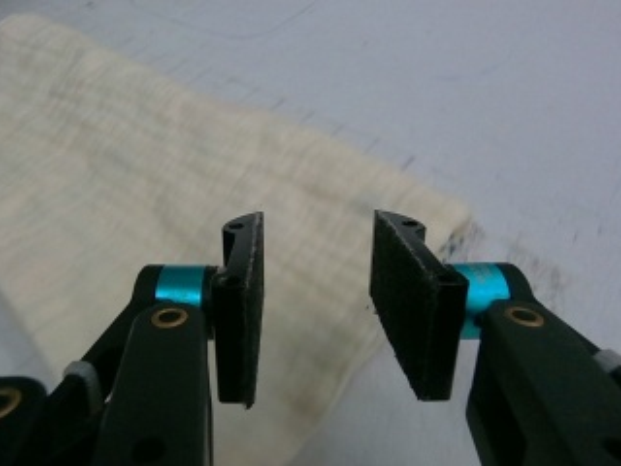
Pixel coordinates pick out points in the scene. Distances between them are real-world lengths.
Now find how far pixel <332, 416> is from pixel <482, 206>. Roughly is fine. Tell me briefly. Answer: The distance is about 10 cm.
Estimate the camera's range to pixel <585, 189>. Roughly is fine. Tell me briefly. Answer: It's 18 cm away.
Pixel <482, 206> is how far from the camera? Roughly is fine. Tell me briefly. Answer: 18 cm.
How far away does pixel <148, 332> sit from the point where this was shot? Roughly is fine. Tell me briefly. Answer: Roughly 6 cm.
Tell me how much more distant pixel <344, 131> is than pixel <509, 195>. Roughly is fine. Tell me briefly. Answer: Close to 3 cm.
